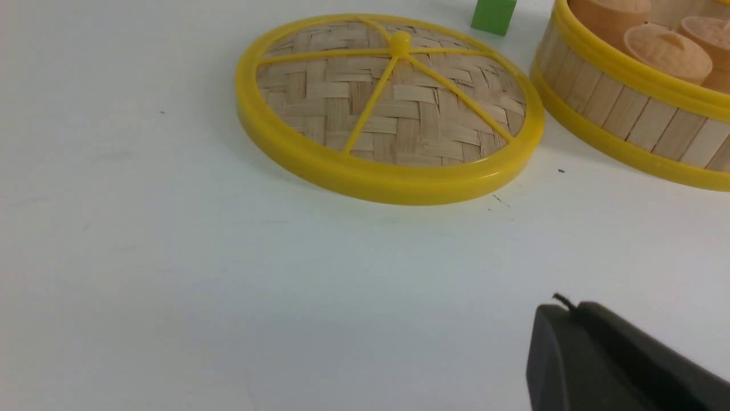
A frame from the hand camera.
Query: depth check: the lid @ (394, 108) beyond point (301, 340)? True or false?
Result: true
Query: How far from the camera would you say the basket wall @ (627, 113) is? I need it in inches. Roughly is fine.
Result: I'd estimate 15 inches.
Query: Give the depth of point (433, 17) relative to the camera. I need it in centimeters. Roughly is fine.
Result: Roughly 56 centimeters from the viewpoint.
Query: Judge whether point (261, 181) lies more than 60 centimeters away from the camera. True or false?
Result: false
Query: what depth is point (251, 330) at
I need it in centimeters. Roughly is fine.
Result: Looks like 24 centimeters.
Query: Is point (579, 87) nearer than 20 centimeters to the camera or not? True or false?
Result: false
